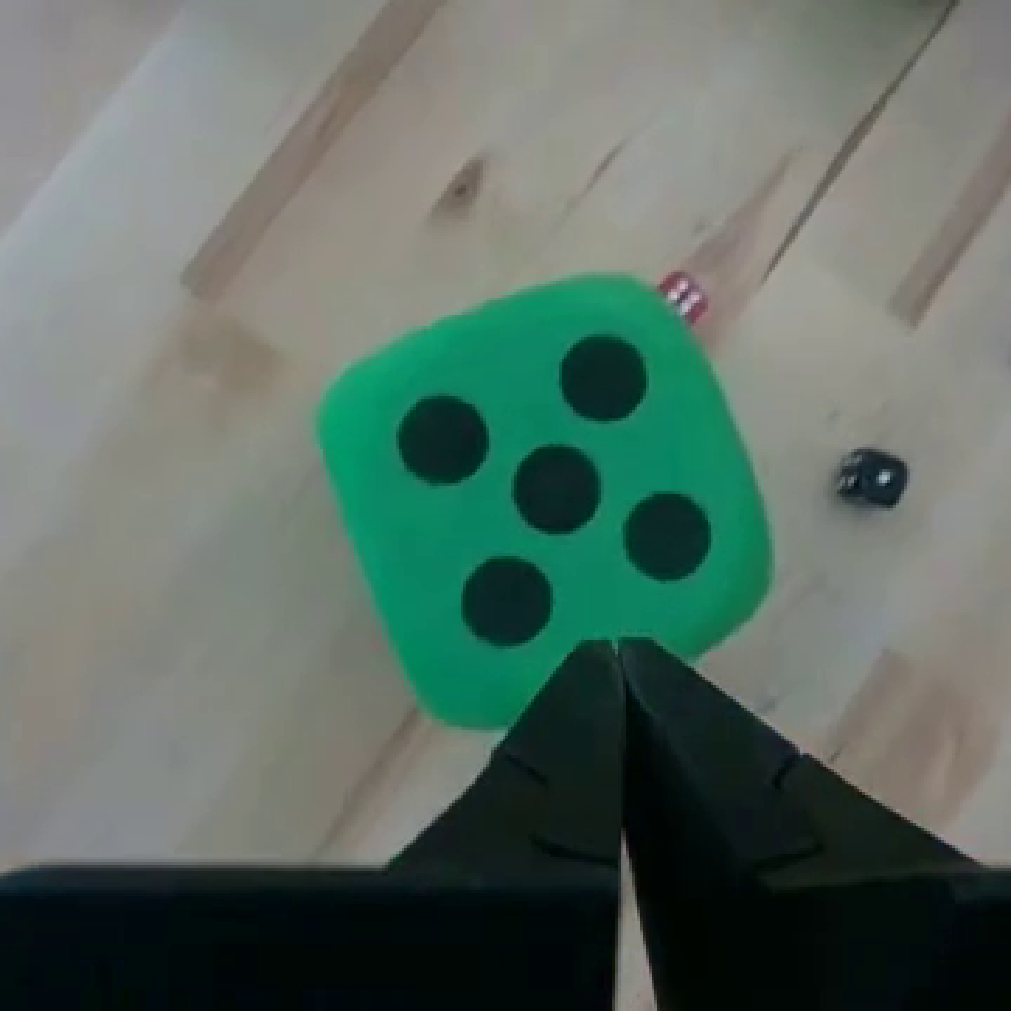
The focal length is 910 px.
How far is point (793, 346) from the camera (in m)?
0.258
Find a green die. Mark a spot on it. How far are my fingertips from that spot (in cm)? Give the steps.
Where the fingertips would meet: pixel (620, 673), depth ≈ 11.0 cm
Green die: pixel (532, 439), depth ≈ 17.2 cm
Ahead = object depth − fingertip depth = 17.2 − 11.0 = 6.2 cm
Right of the fingertips ≈ -1.1 cm
Down from the fingertips ≈ -3.3 cm
Straight-line distance = √(ahead² + right² + down²) = √(6.2² + (-1.1)² + (-3.3)²) = 7.1 cm
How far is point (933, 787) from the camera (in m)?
0.257
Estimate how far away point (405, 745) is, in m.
0.246
